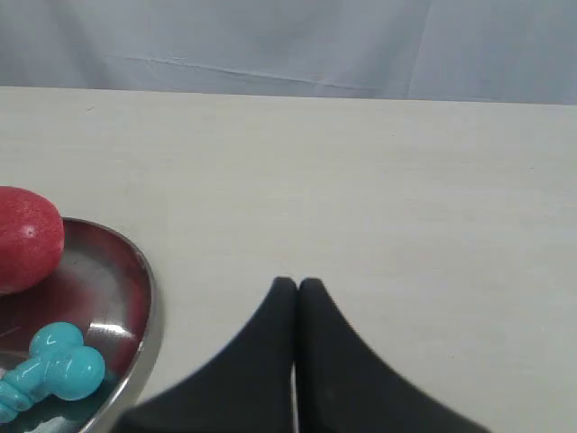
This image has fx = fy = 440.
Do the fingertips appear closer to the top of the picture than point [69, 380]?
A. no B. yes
B. yes
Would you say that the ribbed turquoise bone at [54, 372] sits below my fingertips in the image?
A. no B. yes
B. yes
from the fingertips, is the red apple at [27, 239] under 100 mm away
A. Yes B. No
B. No
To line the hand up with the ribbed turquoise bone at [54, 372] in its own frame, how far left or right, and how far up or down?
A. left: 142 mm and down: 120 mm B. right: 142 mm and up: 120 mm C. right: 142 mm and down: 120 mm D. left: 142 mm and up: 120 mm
A. left: 142 mm and down: 120 mm
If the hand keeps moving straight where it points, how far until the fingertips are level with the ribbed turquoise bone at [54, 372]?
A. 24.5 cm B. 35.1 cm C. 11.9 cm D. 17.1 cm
C. 11.9 cm
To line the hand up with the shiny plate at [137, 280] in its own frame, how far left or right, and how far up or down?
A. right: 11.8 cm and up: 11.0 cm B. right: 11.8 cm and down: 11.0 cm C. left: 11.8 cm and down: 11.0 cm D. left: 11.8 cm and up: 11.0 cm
C. left: 11.8 cm and down: 11.0 cm
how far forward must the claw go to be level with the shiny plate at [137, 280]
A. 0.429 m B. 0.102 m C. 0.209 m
C. 0.209 m
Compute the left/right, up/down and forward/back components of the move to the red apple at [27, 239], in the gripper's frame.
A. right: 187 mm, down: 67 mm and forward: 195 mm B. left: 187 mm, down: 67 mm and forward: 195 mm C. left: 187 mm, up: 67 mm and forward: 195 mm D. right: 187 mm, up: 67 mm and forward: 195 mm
B. left: 187 mm, down: 67 mm and forward: 195 mm
